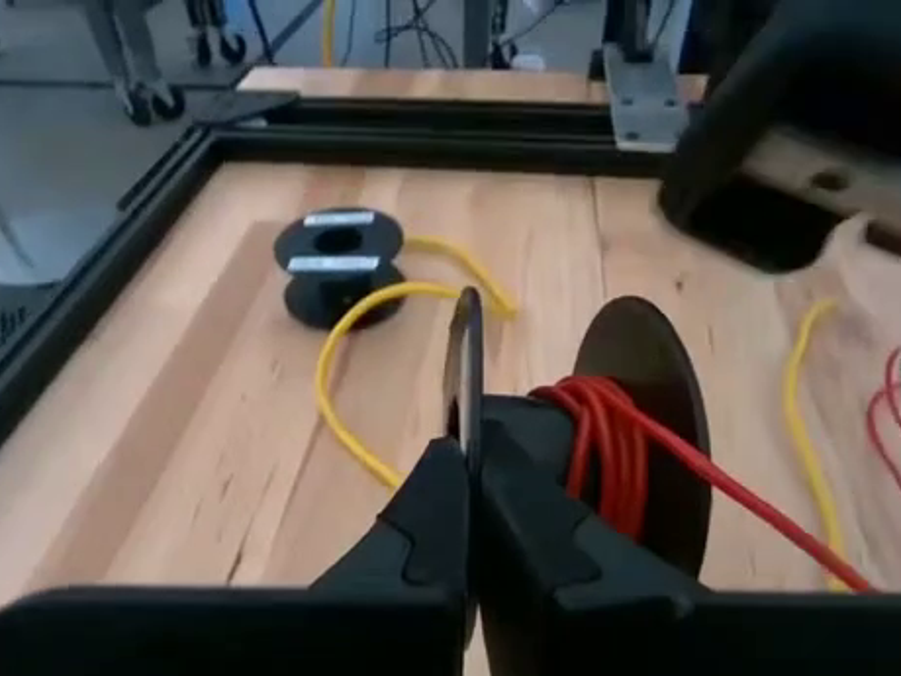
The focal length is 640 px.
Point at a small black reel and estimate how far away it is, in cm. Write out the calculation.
Location: (339, 247)
Edge pixels: (284, 293), (394, 222)
Apparent span = sqrt((394 - 284)^2 + (293 - 222)^2) = 131 px
Real span: about 7.3 cm
Depth = focal length * real span / apparent span = 640 * 7.3 / 131 = 35.7 cm
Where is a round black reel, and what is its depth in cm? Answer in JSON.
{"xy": [635, 353], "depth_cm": 11.7}
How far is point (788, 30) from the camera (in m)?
0.099
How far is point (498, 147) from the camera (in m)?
0.434
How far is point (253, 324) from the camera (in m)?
0.338
